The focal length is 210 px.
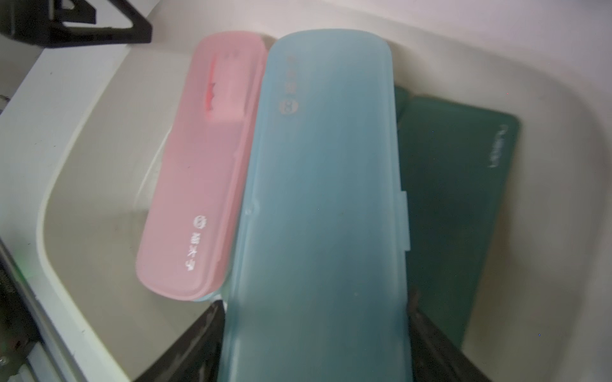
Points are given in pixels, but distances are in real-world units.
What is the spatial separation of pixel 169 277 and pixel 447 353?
0.17 metres

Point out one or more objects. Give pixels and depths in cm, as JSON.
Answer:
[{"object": "pink pencil case", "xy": [204, 185], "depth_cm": 16.4}, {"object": "blue pencil case", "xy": [324, 198], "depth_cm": 10.5}]

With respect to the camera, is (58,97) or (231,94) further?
(58,97)

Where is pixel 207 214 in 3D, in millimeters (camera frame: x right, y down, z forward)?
(-73, 17, 159)

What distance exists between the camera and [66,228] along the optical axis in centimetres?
18.8

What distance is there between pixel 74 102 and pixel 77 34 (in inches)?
9.93

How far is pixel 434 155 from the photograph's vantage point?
0.14m

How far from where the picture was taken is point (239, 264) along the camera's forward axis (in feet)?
0.33

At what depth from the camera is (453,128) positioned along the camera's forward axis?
0.14 metres

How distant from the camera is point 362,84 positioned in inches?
4.74

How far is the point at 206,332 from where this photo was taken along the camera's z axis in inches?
3.05

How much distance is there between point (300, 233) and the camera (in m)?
0.10

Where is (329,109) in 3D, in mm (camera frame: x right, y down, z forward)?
(13, -41, 118)

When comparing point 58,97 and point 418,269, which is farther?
point 58,97

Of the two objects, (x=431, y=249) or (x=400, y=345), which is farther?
(x=431, y=249)

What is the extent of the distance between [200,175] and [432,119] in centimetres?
17.1

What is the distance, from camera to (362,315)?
3.52 inches
